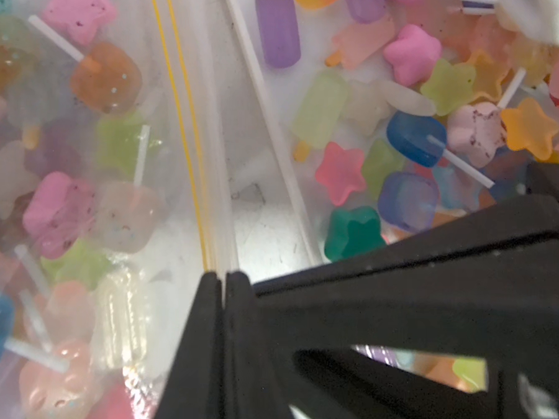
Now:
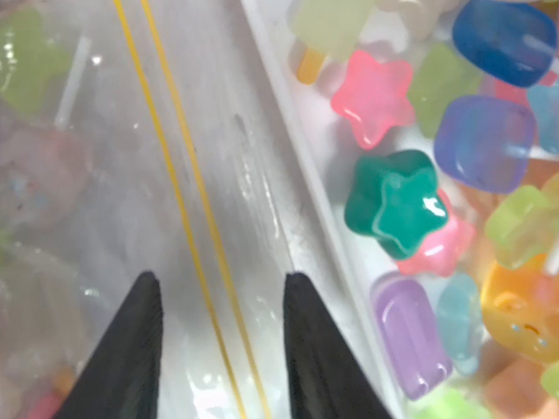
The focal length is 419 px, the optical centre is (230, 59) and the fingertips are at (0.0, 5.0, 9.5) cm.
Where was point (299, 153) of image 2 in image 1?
[295, 207]
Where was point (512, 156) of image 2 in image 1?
[425, 210]
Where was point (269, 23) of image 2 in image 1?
[279, 125]
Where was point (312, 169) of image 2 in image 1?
[303, 218]
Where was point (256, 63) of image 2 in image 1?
[270, 150]
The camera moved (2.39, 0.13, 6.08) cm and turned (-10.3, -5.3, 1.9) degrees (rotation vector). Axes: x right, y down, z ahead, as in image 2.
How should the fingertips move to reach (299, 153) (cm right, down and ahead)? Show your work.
Match in image 1: (295, 207)
Lens distortion: small
With the camera's turn undone = (295, 207) rotated by (10.3, 5.3, -1.9) degrees = (335, 126)
Shift in x = 335 - 299 = 36 px
Pixels from centre = 335 - 230 = 105 px
Depth = (focal length * move right - pixels from centre * move ahead) / shift = (419 * 2.39 - 105 * 6.08) / 36 = (1001.41 - 638.4) / 36 = 363.01 / 36 = 10.1 cm
Right of the camera ≈ 1.7 cm
Down from the camera ≈ 2.1 cm
From the fingertips = (right, down, depth) - fingertips = (1.7, 2.1, 10.1) - (0.0, 5.0, 9.5) = (1.7, -2.9, 0.6) cm
Is that point where the fingertips would close? no
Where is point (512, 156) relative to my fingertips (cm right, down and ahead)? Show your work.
Match in image 1: (425, 210)
Lens distortion: small
With the camera's turn undone = (425, 210) rotated by (10.3, 5.3, -1.9) degrees = (468, 127)
Shift in x = 468 - 512 = -44 px
Pixels from centre = 468 - 230 = 238 px
Depth = (focal length * move right - pixels from centre * move ahead) / shift = (419 * 2.39 - 238 * 6.08) / (-44) = (1001.41 - 1447.04) / (-44) = -445.63 / (-44) = 10.1 cm
Right of the camera ≈ 6.8 cm
Down from the camera ≈ 2.2 cm
From the fingertips = (right, down, depth) - fingertips = (6.8, 2.2, 10.1) - (0.0, 5.0, 9.5) = (6.8, -2.8, 0.6) cm
Is that point where the fingertips would close? no
